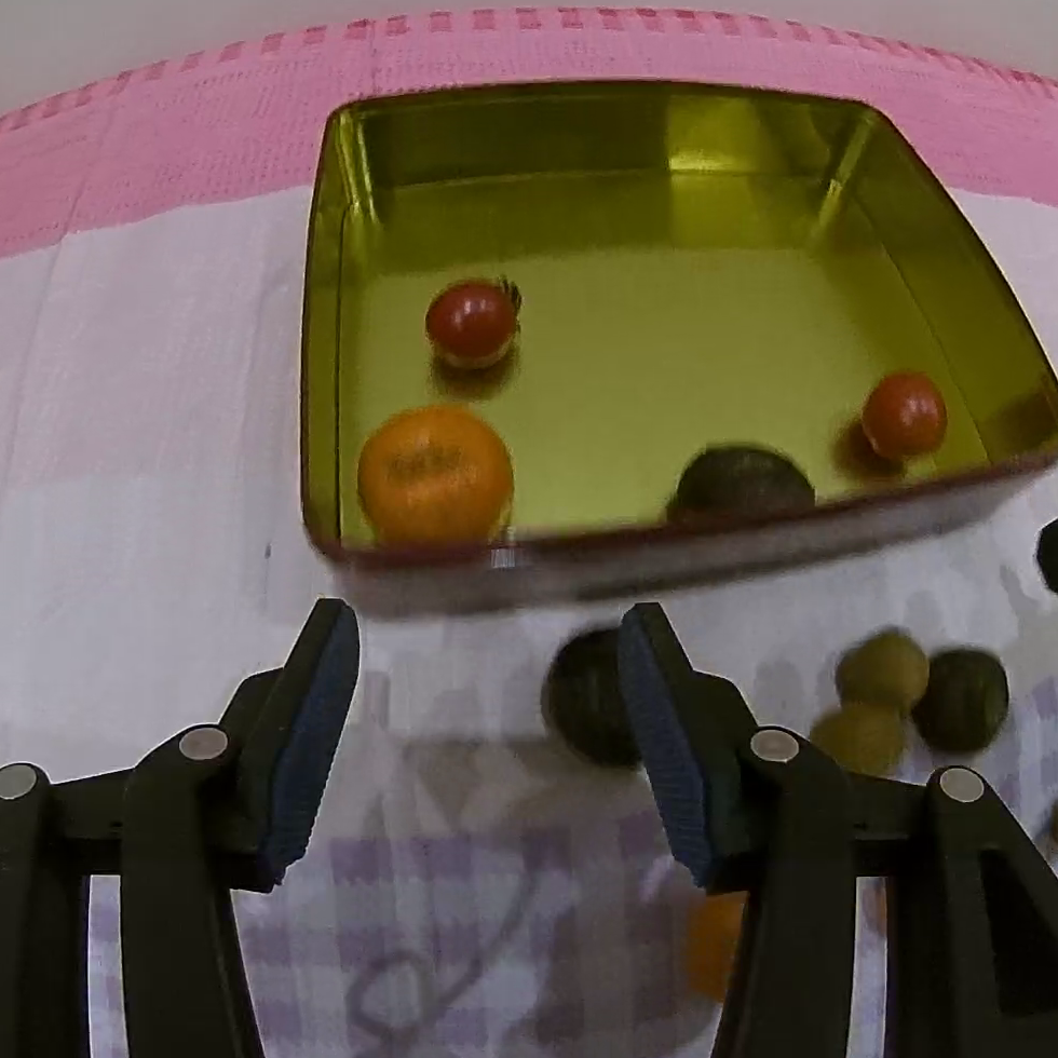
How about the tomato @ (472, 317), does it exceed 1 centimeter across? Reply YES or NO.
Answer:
YES
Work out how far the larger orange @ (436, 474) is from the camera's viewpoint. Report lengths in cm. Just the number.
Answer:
16.6
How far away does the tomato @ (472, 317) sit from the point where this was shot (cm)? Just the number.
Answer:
20.2
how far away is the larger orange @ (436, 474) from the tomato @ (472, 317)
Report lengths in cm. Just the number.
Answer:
5.9
